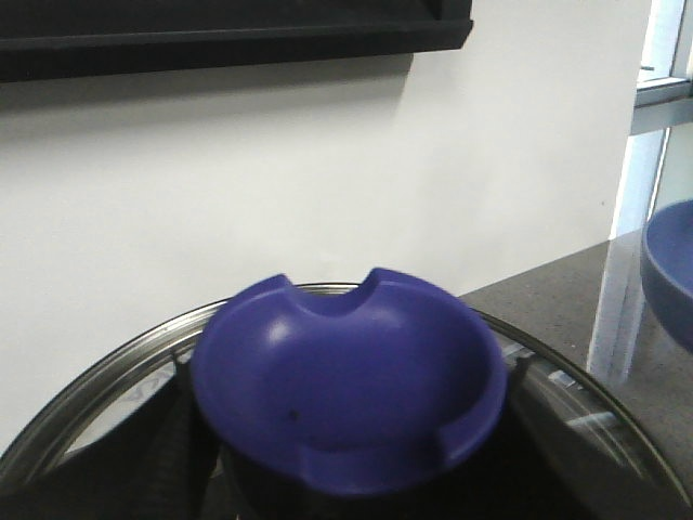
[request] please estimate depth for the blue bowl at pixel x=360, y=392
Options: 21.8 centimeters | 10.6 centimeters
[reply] 10.6 centimeters
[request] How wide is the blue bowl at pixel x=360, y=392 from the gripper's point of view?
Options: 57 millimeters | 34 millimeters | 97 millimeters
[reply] 57 millimeters
